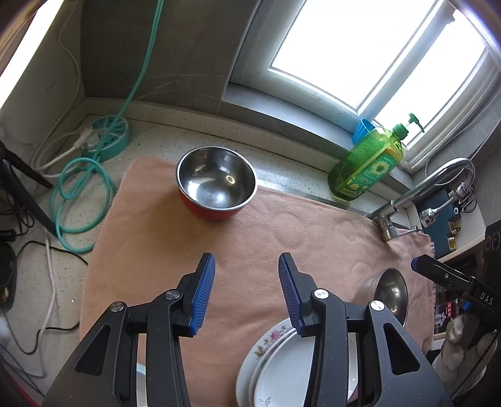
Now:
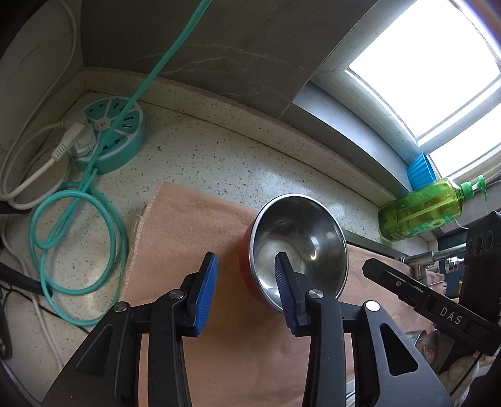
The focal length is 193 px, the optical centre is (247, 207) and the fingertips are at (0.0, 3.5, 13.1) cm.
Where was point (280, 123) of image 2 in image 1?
[217, 117]
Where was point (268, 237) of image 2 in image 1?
[193, 175]
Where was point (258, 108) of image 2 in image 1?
[202, 110]
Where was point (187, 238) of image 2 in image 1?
[150, 182]
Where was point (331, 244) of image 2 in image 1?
[245, 173]
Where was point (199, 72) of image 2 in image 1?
[161, 93]
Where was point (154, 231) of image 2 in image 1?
[131, 178]
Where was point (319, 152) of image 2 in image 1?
[251, 132]
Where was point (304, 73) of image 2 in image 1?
[222, 79]
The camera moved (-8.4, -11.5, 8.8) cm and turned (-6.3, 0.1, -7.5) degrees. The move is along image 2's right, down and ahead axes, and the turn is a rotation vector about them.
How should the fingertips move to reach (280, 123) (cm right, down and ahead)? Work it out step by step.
In image 1: (217, 117)
Lens distortion: too large to triangulate
Depth by eye ≈ 26.2 cm
Right of the camera ≈ 4.9 cm
Down from the camera ≈ -12.4 cm
From the fingertips = (right, down, depth) - fingertips = (4.9, -12.4, 26.2) - (0.0, 3.5, 13.1) = (4.9, -15.9, 13.1) cm
Would the fingertips close on that exact spot? no
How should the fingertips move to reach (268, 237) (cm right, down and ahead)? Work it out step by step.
In image 1: (193, 175)
Lens distortion: small
Without the rotation = (193, 175) rotated by (6.3, -0.1, 7.5) degrees = (197, 146)
Shift in y = 146 - 237 = -91 px
Pixels from centre = 146 - 207 = -61 px
Depth = (focal length * move down - pixels from centre * move ahead) / shift = (193 * (-11.5) - (-61) * 8.8) / (-91) = (-2219.5 - (-536.8)) / (-91) = -1682.7 / (-91) = 18.5 cm
Right of the camera = (x - centre x) * depth / focal length = (268 - 247) * 18.5 / 193 = 2.0 cm
Down from the camera = (y - centre y) * depth / focal length = (237 - 207) * 18.5 / 193 = 2.9 cm
From the fingertips = (right, down, depth) - fingertips = (2.0, 2.9, 18.5) - (0.0, 3.5, 13.1) = (2.0, -0.6, 5.4) cm
Would the fingertips close on that exact spot? no
